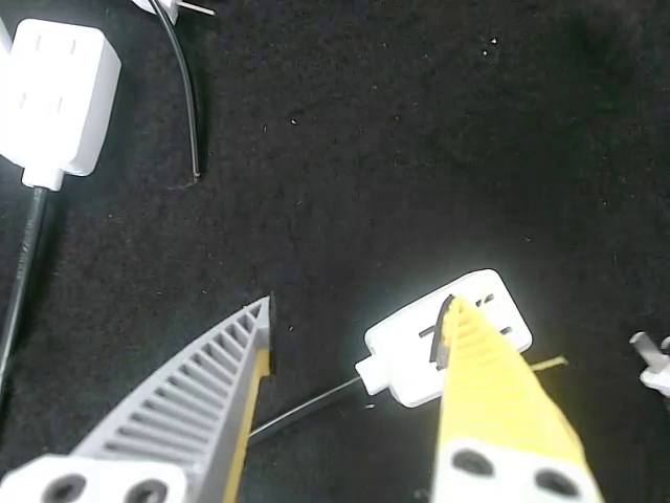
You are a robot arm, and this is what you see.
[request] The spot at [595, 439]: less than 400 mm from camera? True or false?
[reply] true
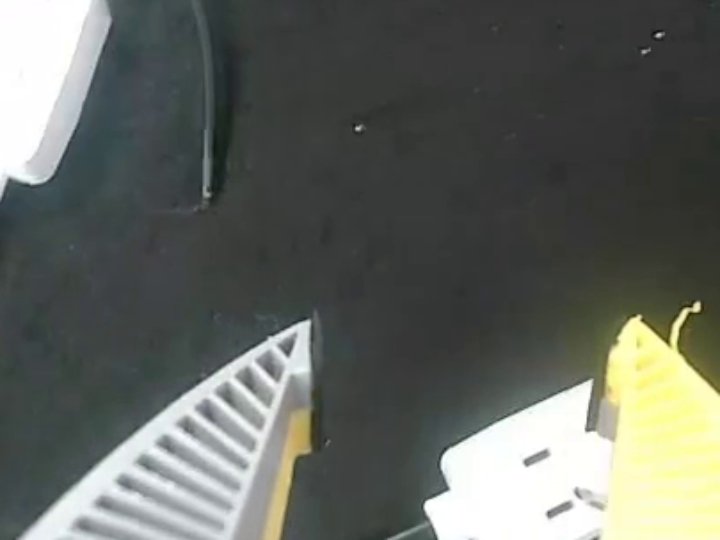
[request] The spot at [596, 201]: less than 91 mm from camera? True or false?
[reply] false
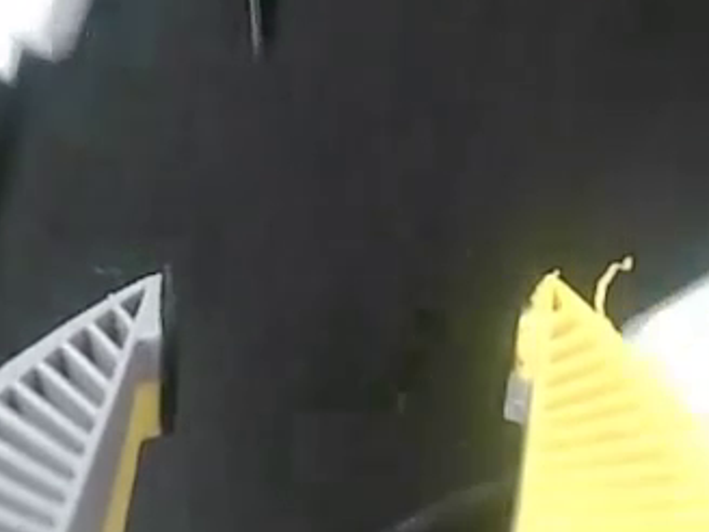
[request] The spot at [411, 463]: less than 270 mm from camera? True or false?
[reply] true
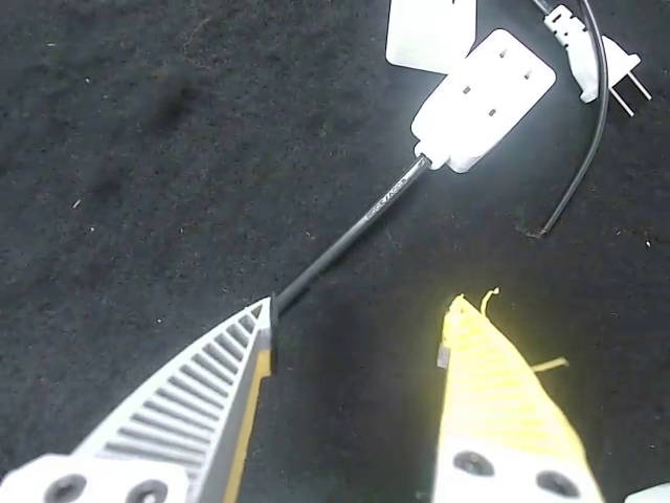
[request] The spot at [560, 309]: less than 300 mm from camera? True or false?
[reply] true
